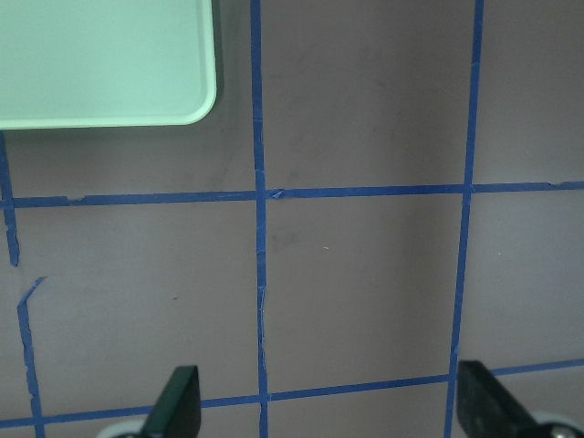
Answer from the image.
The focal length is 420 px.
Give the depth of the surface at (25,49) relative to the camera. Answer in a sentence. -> The surface at (25,49) appears at a camera distance of 377 millimeters.
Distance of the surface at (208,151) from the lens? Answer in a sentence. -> The surface at (208,151) has a depth from the camera of 423 millimeters.
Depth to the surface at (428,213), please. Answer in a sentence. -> The surface at (428,213) appears at a camera distance of 476 millimeters.
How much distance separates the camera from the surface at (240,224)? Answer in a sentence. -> The surface at (240,224) lies at roughly 443 millimeters from the camera.
